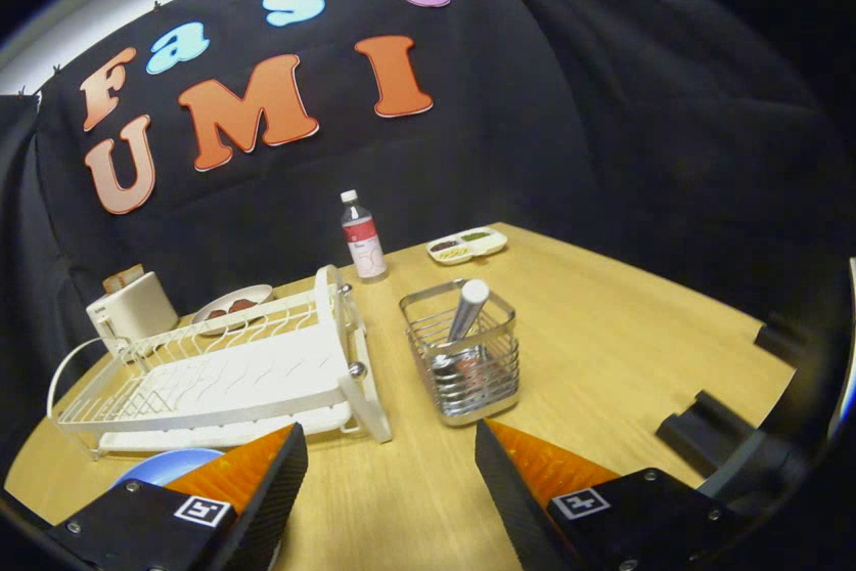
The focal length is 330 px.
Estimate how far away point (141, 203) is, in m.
0.767
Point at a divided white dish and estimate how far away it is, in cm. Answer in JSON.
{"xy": [467, 245], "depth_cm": 61.9}
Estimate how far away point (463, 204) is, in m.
0.811
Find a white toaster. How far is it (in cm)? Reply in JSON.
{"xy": [132, 309], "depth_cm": 56.7}
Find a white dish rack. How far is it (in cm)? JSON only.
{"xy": [232, 376], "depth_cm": 41.7}
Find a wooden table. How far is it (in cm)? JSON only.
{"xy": [611, 350], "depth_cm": 27.7}
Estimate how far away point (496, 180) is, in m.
0.786
